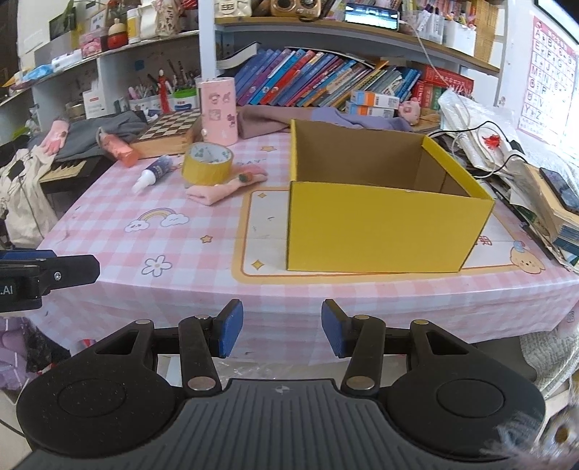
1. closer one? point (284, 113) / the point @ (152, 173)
point @ (152, 173)
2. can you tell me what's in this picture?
a black robot gripper faces a cluttered table with a pink checkered cloth, an open yellow box, a roll of tape, a sock and a row of books behind them.
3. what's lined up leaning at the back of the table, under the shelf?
a row of books
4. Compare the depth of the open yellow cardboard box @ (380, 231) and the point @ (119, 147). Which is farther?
point @ (119, 147)
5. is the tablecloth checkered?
yes, pink and white
